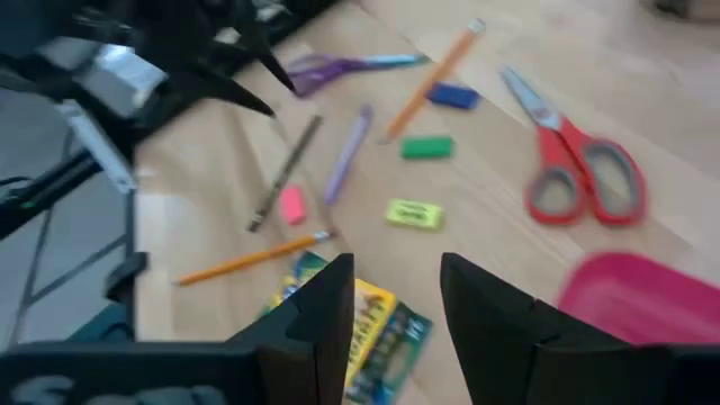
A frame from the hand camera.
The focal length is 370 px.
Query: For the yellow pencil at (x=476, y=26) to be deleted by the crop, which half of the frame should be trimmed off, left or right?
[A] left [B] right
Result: [B]
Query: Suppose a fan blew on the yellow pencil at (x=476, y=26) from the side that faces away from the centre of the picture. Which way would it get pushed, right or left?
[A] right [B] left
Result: [B]
